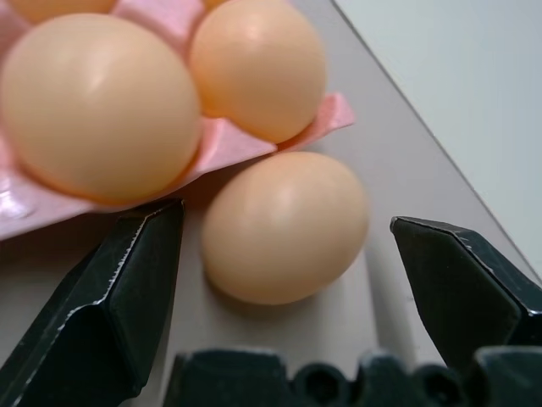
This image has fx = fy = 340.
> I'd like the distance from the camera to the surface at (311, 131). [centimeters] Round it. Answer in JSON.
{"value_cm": 11}
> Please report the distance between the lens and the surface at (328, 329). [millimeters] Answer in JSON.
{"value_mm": 101}
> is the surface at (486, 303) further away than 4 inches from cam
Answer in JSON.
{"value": false}
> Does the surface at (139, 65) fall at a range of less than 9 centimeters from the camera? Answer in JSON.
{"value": true}
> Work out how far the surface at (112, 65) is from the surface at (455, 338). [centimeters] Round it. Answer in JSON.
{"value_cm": 9}
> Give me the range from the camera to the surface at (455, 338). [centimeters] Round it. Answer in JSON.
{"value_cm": 7}
